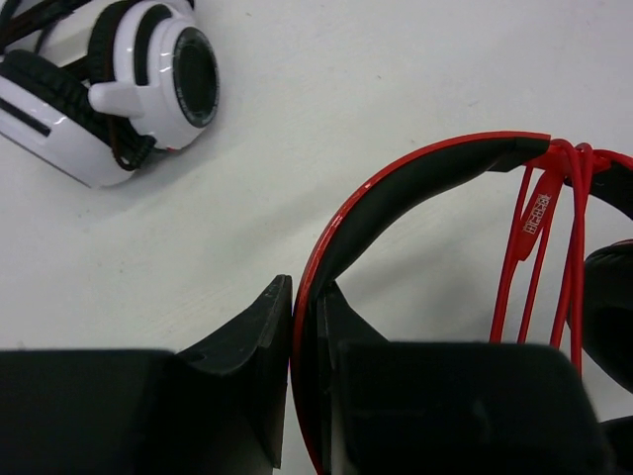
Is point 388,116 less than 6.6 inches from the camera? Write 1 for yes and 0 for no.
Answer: 0
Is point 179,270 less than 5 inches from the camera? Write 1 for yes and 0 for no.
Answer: 0
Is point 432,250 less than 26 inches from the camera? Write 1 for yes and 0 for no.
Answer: 1
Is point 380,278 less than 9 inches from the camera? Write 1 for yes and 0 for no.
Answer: 0
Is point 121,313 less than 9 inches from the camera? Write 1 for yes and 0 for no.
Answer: 0
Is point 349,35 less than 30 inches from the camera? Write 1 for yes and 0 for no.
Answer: 1
